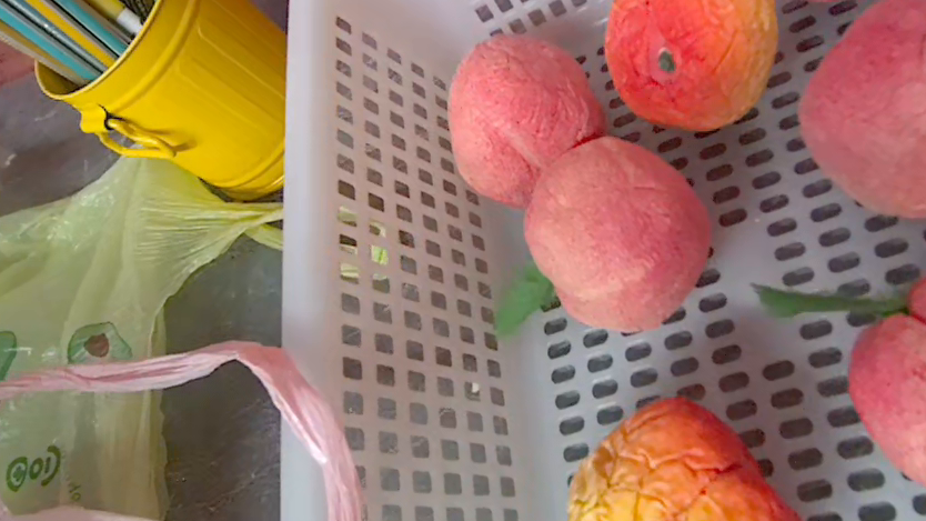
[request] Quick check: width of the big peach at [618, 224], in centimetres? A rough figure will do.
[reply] ~6 cm
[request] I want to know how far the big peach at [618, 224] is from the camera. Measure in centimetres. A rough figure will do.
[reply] ~25 cm
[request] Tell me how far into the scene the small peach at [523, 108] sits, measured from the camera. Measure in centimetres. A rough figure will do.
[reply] ~28 cm
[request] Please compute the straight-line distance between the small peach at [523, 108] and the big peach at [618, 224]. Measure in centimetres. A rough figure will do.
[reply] ~6 cm
